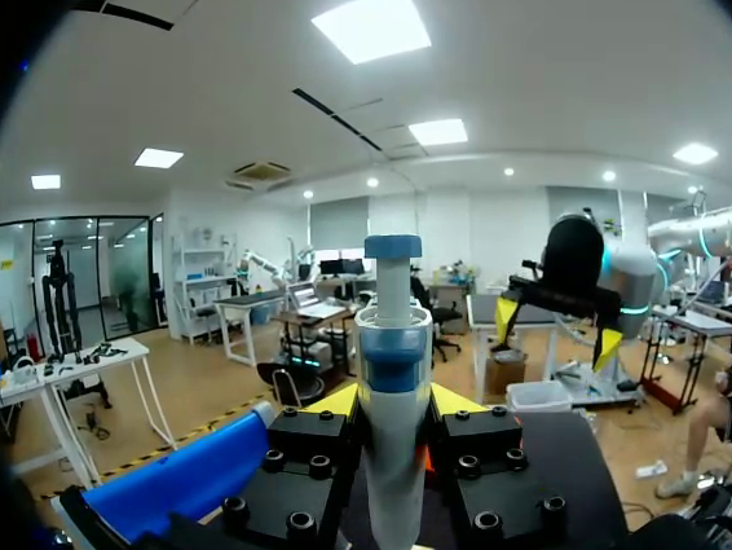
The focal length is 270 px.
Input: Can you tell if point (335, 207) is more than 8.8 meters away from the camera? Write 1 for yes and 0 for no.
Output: 0
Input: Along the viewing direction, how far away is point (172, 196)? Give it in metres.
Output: 3.75
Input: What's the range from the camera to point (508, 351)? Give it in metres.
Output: 2.13
